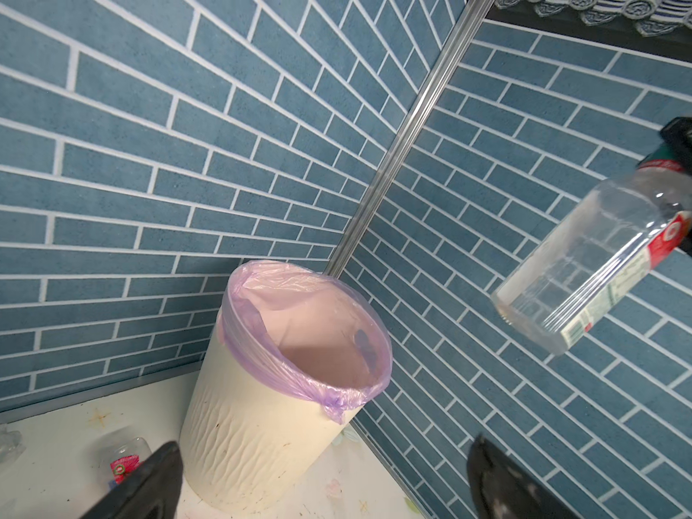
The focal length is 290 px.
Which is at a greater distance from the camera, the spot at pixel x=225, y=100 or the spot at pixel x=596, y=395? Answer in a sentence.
In this photo, of the spot at pixel x=225, y=100 and the spot at pixel x=596, y=395, the more distant one is the spot at pixel x=596, y=395.

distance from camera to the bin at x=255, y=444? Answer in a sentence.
The estimated depth of the bin at x=255, y=444 from the camera is 347 millimetres.

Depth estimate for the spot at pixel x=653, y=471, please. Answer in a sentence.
Looking through the camera, the spot at pixel x=653, y=471 is about 482 millimetres away.

